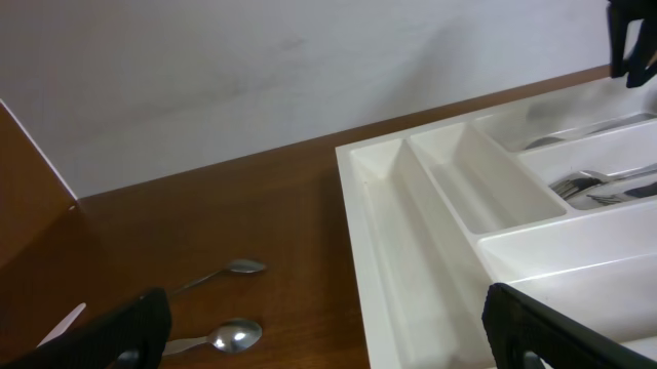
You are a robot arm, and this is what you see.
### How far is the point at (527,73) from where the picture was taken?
The point at (527,73) sits about 57.0 cm away.

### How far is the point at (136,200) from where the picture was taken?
The point at (136,200) sits about 58.8 cm away.

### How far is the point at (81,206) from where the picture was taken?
The point at (81,206) sits about 62.5 cm away.

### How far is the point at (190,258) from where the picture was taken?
The point at (190,258) sits about 40.5 cm away.

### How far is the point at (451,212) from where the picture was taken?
The point at (451,212) sits about 28.3 cm away.

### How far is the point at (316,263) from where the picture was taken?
The point at (316,263) sits about 34.4 cm away.

